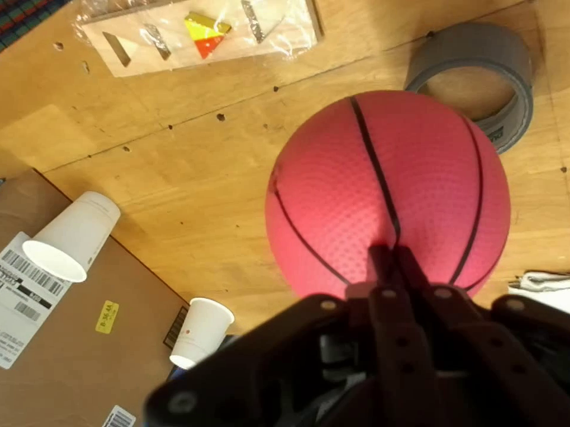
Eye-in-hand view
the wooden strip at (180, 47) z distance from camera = 38 cm
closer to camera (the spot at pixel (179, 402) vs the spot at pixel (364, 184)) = the spot at pixel (179, 402)
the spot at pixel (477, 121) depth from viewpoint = 35 cm
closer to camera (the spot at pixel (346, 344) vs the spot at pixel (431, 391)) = the spot at pixel (431, 391)
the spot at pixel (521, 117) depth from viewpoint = 29 cm
